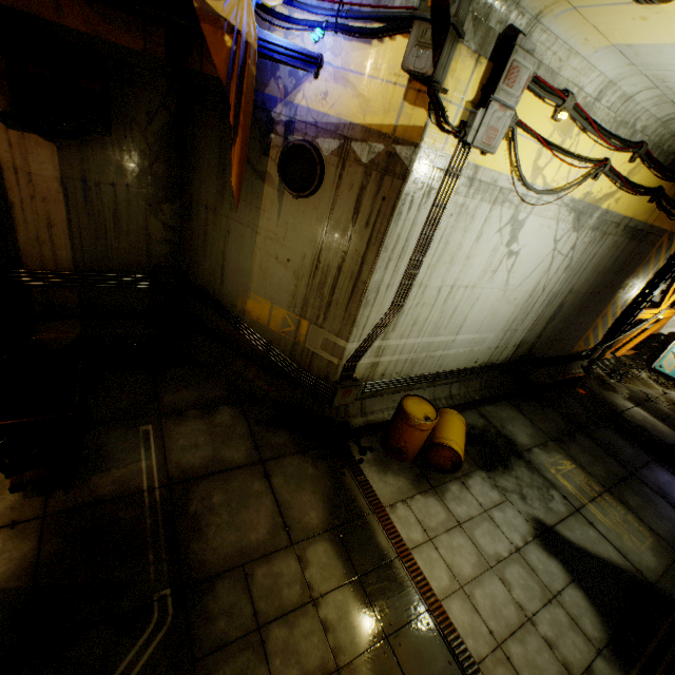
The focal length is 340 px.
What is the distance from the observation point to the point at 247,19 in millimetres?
4074

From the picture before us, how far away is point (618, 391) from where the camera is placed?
12.6 metres

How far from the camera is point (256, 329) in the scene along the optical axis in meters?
7.13

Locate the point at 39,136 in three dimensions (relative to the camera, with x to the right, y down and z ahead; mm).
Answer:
(-4680, -3156, 5301)

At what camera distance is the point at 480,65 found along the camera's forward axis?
4273mm

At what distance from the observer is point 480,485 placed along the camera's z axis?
23.0 ft

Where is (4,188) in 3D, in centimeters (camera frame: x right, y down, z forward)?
(-539, -242, 546)

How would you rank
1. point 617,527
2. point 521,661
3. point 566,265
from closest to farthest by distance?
point 521,661, point 617,527, point 566,265

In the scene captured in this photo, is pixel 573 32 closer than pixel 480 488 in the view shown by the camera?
Yes

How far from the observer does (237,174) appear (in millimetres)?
4891

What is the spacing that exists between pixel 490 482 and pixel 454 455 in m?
1.31

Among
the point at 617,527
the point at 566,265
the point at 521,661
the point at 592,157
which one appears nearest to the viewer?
the point at 521,661

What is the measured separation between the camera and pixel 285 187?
18.1 ft

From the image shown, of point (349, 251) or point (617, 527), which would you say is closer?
point (349, 251)

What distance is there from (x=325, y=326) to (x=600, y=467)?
8088 millimetres

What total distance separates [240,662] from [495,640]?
3.48 metres

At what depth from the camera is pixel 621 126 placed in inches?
243

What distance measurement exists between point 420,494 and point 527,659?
253 centimetres

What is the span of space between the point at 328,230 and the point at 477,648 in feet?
21.1

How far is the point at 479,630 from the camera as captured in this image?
4801 millimetres

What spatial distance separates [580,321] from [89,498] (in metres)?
13.0

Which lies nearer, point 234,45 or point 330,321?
point 234,45

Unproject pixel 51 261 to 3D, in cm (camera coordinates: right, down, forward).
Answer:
(-537, -143, 632)
